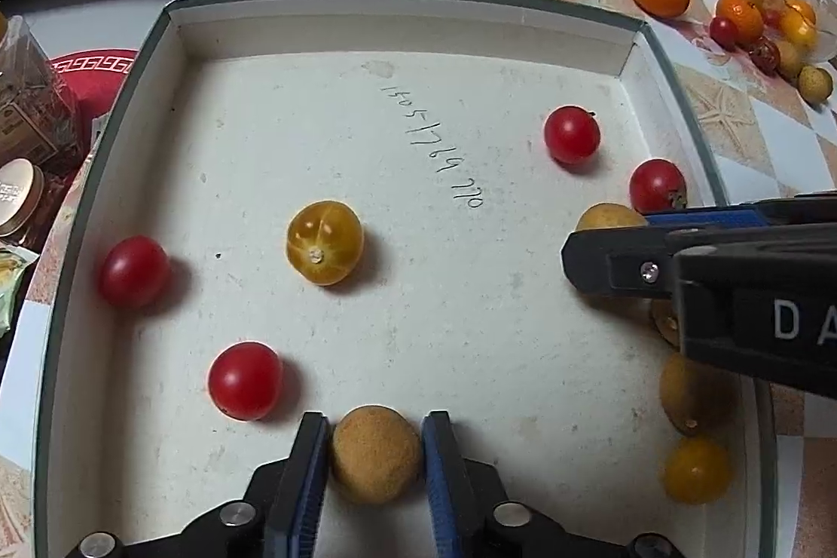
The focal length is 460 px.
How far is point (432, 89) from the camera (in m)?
0.172
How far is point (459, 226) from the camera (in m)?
0.151
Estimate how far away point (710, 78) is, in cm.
18.9
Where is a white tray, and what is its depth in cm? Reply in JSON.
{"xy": [257, 105], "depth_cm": 17.0}
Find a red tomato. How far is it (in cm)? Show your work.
Pixel: (244, 378)
Edges: (238, 419), (250, 342)
Size in pixels = √((250 − 238)² + (419 − 342)²) = 78 px
Real size ≈ 2.1 cm
Depth = focal length × real size ÷ size in pixels = 460 × 2.1 ÷ 78 = 12.4 cm
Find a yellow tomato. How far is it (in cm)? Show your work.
Pixel: (324, 245)
Edges: (297, 270), (354, 213)
Size in pixels = √((354 − 297)² + (270 − 213)²) = 81 px
Real size ≈ 2.3 cm
Depth = focal length × real size ÷ size in pixels = 460 × 2.3 ÷ 81 = 13.1 cm
